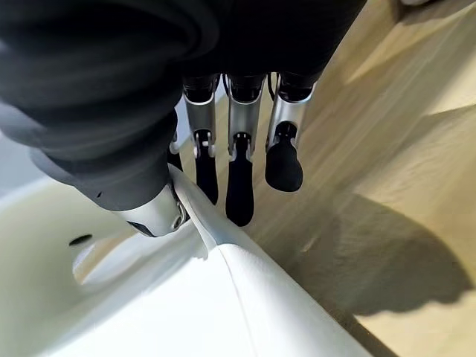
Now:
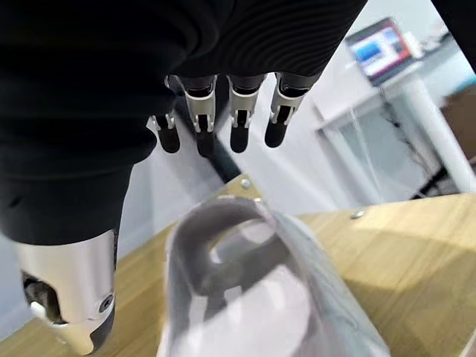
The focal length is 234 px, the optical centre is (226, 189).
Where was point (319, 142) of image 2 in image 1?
out of view
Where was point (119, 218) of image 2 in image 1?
on the gripper
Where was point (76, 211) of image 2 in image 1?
on the gripper
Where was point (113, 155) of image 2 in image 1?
on the gripper
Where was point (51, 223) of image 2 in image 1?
on the gripper
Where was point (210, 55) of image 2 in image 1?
on the gripper
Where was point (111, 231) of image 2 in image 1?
on the gripper
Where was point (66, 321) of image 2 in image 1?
on the gripper
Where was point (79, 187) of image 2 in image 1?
on the gripper
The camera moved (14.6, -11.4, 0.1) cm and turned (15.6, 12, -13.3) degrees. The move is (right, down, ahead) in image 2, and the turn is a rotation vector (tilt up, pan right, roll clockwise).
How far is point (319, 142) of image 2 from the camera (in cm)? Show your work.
Match in image 1: out of view, so can't triangulate
Depth by eye ≈ 108.0 cm
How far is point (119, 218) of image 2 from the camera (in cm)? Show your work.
Match in image 1: it moves with the camera, so can't triangulate
Depth by eye ≈ 7.5 cm
